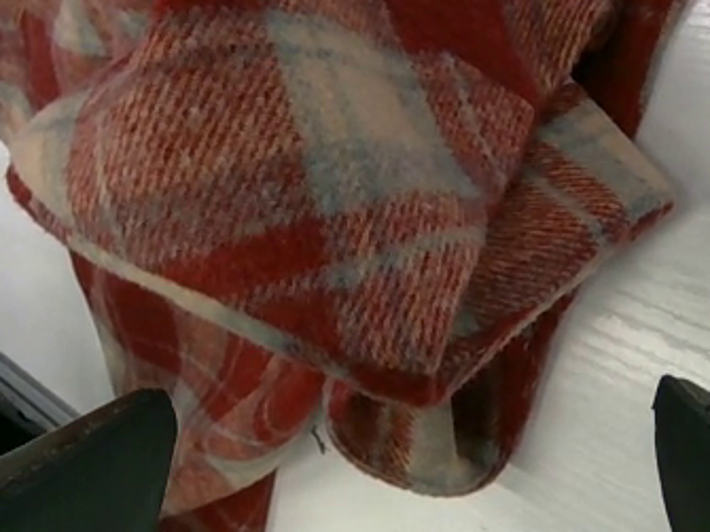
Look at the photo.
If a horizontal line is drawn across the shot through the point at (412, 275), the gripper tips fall below it.
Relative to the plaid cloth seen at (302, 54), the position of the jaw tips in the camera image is lower.
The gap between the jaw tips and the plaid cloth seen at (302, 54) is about 3 inches.
